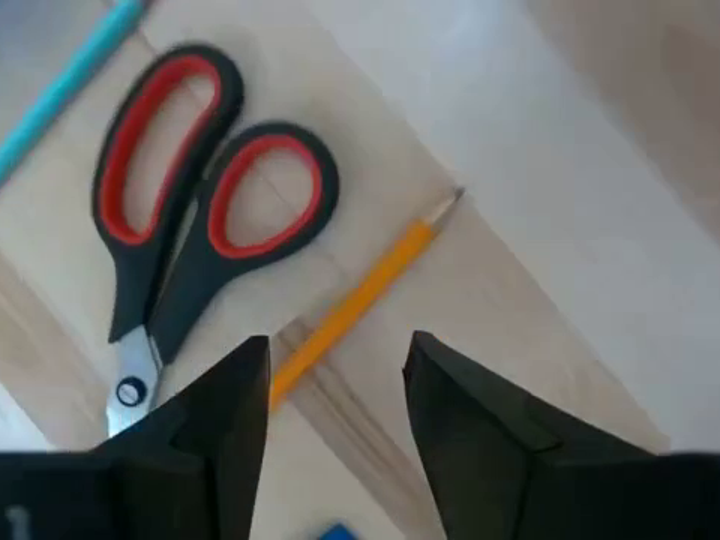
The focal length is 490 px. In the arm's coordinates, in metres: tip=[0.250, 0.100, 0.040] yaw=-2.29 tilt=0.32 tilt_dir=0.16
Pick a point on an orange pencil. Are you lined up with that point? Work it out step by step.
Orange pencil: at (362, 296)
Going straight down, the gripper lands at: (359, 309)
Gap right in the image ≈ 0.000 m
Gap up in the image ≈ 0.004 m
Image right, in the arm's axes = (cos(yaw), sin(yaw)) = (cos(-2.29), sin(-2.29)) = (-0.659, -0.752)
Image up, in the arm's axes = (-sin(yaw), cos(yaw)) = (0.752, -0.659)
Move = gap right × image right + gap up × image up = 0.000 × (-0.659, -0.752) + 0.004 × (0.752, -0.659) = (0.003, -0.003) m
Target = tip + move = (0.250, 0.100) + (0.003, -0.003) = (0.253, 0.097) m
Length of the move = √(0.003² + (-0.003)²) = 0.004 m
Lined up (within 0.02 m)? 0.004 < 0.02, so yes
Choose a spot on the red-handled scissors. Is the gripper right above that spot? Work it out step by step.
Red-handled scissors: at (197, 195)
Going straight down, the gripper lands at: (359, 309)
Gap right in the image ≈ -0.052 m
Gap up in the image ≈ 0.035 m
Image right, in the arm's axes = (cos(yaw), sin(yaw)) = (cos(-2.29), sin(-2.29)) = (-0.659, -0.752)
Image up, in the arm's axes = (-sin(yaw), cos(yaw)) = (0.752, -0.659)
Move = gap right × image right + gap up × image up = -0.052 × (-0.659, -0.752) + 0.035 × (0.752, -0.659) = (0.061, 0.016) m
Target = tip + move = (0.250, 0.100) + (0.061, 0.016) = (0.311, 0.116) m
Length of the move = √(0.061² + 0.016²) = 0.063 m
Lined up (within 0.02 m)? 0.063 ≥ 0.02, so no
